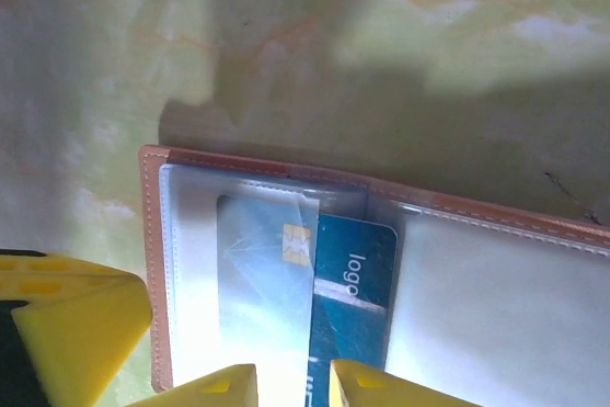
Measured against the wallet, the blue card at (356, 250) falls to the left in the image.
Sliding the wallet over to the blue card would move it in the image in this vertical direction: up.
